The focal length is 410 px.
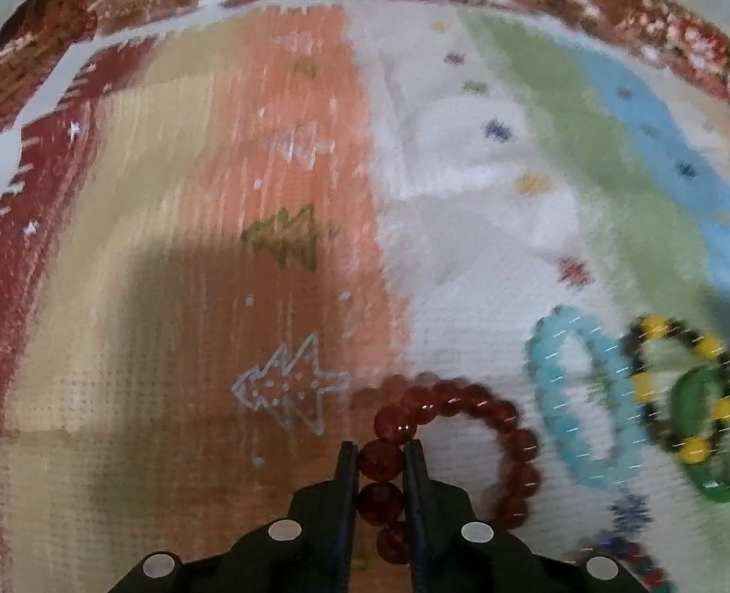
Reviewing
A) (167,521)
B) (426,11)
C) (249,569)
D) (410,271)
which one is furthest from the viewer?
(426,11)

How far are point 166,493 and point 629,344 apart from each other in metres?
0.209

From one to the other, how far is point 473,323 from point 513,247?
0.051 metres

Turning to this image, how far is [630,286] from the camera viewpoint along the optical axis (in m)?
0.186

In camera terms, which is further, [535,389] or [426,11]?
[426,11]

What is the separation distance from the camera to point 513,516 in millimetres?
123

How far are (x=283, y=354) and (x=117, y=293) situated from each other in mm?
86

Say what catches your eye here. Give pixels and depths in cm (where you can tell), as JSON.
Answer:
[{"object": "striped woven cloth", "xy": [214, 237], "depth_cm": 17.9}, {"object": "red bead bracelet", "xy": [459, 406]}]

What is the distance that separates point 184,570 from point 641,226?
27.9cm

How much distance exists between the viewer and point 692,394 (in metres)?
0.155

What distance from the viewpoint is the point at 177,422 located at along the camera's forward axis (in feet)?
0.443

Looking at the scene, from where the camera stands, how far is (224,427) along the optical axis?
13.5cm

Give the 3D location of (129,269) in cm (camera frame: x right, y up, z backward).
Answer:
(-11.0, 1.6, -16.9)

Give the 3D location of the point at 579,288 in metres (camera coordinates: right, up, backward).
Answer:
(0.104, 0.007, -0.180)

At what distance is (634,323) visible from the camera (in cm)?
17.3

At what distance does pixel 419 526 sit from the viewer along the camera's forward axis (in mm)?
75

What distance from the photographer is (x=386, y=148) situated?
0.219 metres

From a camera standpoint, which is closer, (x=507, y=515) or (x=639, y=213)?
(x=507, y=515)
